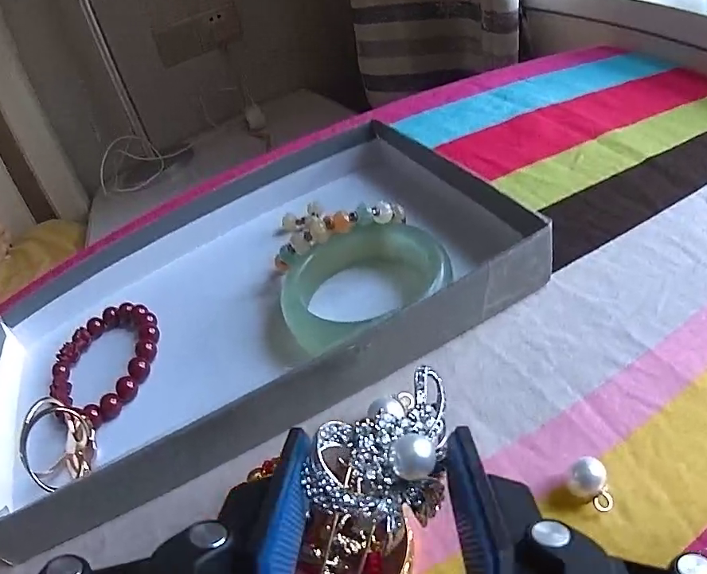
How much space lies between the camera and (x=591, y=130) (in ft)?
1.043

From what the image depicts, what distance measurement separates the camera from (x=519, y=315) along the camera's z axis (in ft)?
0.669

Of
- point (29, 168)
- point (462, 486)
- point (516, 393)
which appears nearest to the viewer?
point (462, 486)

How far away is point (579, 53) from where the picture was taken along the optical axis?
1.489 ft

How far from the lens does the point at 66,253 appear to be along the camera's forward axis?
2.478 feet

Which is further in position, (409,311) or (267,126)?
(267,126)

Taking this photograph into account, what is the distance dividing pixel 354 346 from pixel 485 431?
0.057m

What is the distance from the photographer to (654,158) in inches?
10.77

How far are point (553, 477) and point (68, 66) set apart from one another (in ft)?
3.402

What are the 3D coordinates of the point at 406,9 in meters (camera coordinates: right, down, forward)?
(0.079, -0.447, 0.698)

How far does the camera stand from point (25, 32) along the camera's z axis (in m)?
0.708

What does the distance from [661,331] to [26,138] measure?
102.5 centimetres

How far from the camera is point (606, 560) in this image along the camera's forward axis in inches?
2.42

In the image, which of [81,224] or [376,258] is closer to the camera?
[376,258]

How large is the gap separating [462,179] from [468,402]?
12.3 centimetres

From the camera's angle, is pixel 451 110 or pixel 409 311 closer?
pixel 409 311

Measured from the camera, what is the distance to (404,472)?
0.355 ft

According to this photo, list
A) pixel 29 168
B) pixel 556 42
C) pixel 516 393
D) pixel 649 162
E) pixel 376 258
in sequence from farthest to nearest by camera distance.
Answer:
pixel 29 168, pixel 556 42, pixel 649 162, pixel 376 258, pixel 516 393

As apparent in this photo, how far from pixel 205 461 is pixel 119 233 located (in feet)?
0.850

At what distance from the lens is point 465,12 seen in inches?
27.56

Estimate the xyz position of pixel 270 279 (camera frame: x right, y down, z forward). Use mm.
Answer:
(-45, -5, 262)

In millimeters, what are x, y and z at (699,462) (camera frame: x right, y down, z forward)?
(120, 59, 132)

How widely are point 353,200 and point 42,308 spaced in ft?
0.711
